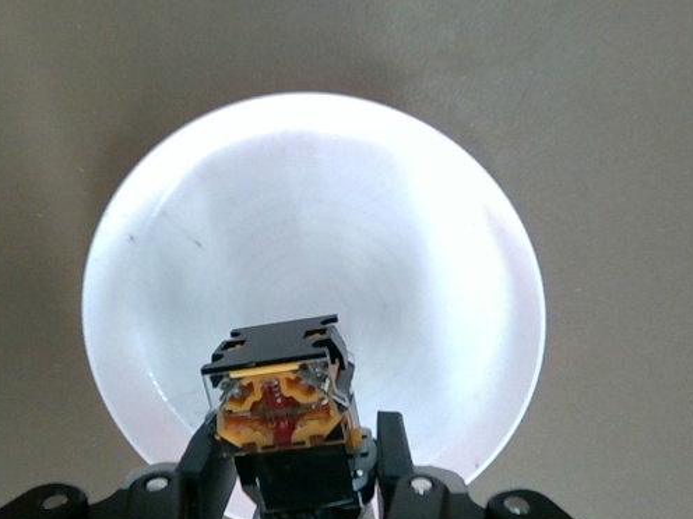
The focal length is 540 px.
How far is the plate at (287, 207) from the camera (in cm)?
21.2
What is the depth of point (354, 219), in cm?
21.6
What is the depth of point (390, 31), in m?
0.208
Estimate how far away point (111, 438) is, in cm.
24.9
